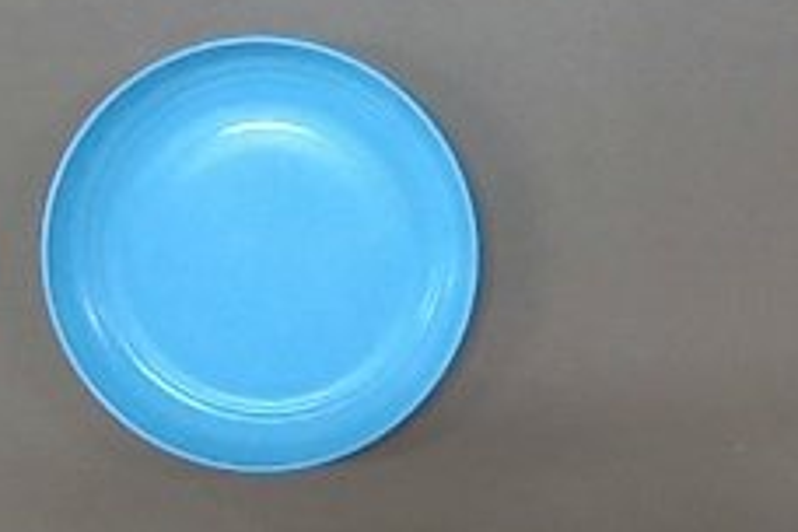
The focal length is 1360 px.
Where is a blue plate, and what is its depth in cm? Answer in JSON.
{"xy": [257, 215], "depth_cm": 63.0}
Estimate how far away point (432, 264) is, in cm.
62.7
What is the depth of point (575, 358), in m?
0.638
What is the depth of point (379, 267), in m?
0.629
